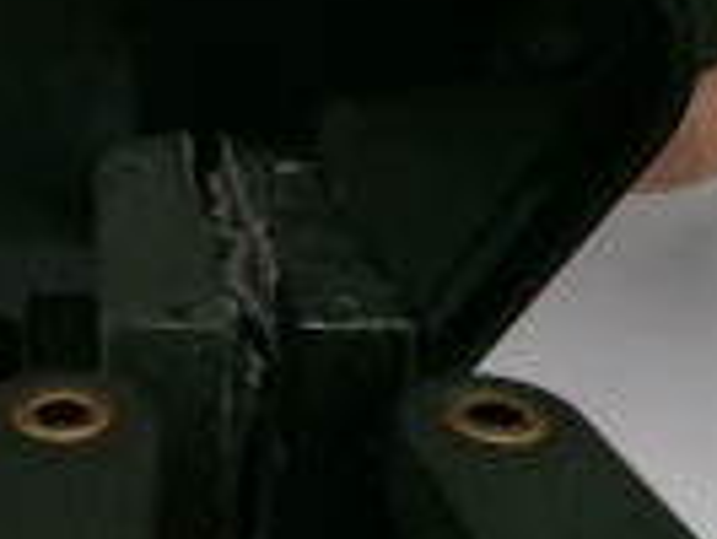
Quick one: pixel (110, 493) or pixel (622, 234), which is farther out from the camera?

Pixel (622, 234)

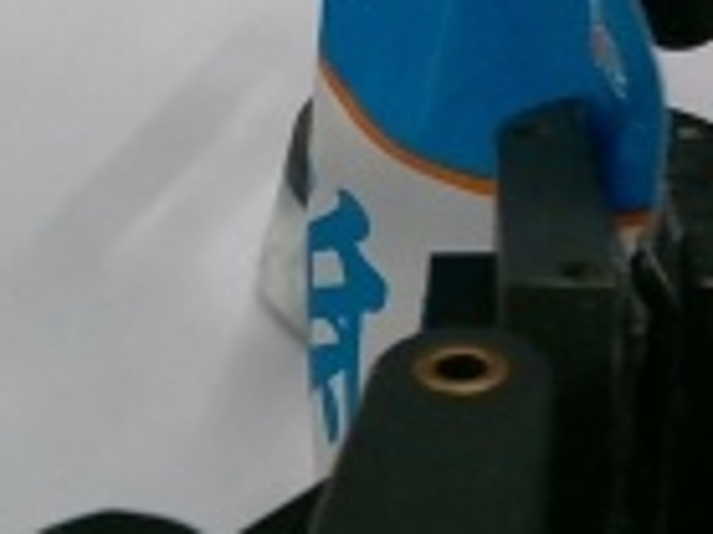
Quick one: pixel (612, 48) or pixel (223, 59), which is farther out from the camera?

Pixel (223, 59)

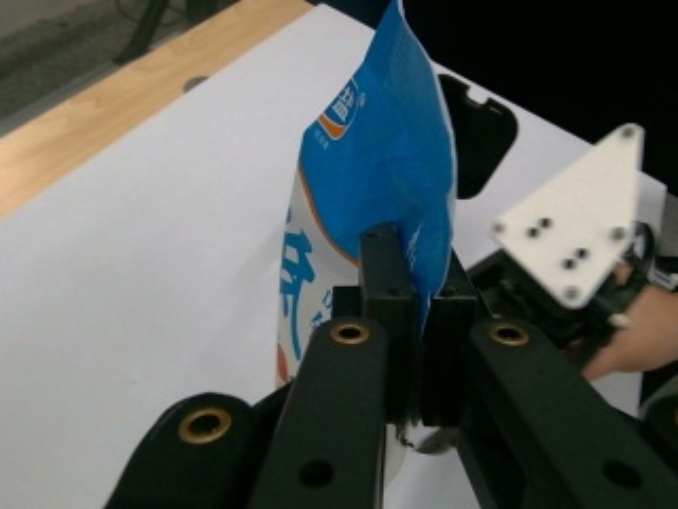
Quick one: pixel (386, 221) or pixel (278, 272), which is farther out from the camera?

Pixel (278, 272)

